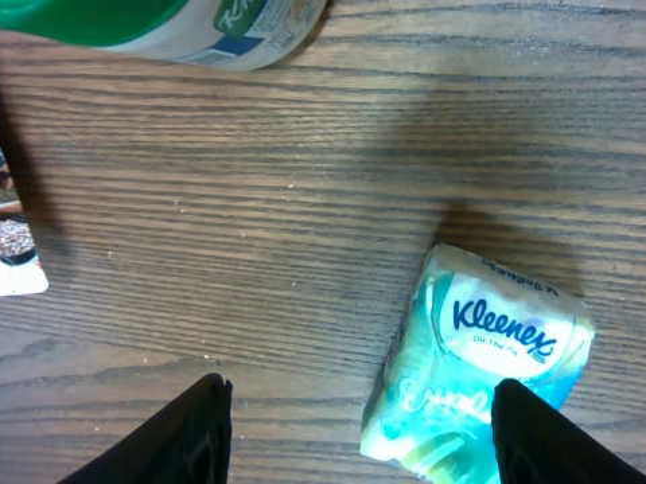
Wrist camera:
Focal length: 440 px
The straight-line distance between the gripper tips and the green lid at (85, 22) is 3.5 inches.
Lining my fingers up with the tissue packet at (494, 327) takes a sideways move of 1.3 inches to the right.
